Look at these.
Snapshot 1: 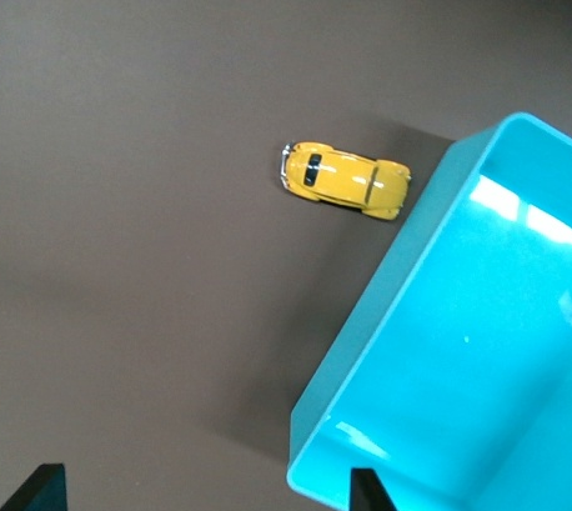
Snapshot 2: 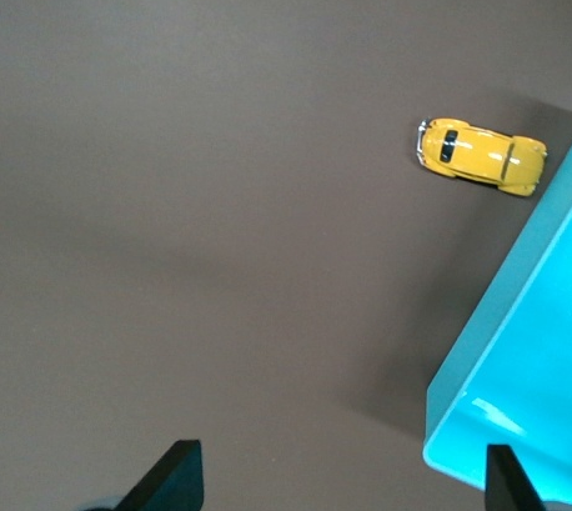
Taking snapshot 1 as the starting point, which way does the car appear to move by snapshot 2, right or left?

right

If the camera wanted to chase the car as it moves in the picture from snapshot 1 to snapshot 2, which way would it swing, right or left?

right

